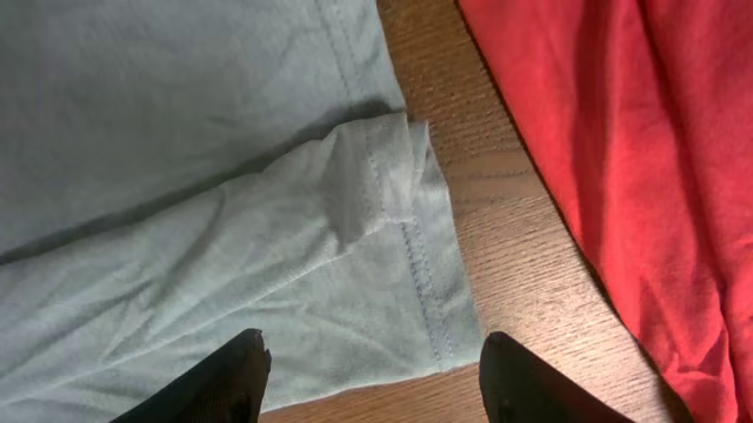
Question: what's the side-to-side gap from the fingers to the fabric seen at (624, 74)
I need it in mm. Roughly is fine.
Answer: 92 right

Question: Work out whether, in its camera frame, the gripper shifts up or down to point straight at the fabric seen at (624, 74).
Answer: up

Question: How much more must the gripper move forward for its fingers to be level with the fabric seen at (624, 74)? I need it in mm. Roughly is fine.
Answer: 77

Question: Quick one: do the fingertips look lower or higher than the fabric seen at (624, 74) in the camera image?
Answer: lower

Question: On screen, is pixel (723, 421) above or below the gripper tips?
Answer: below

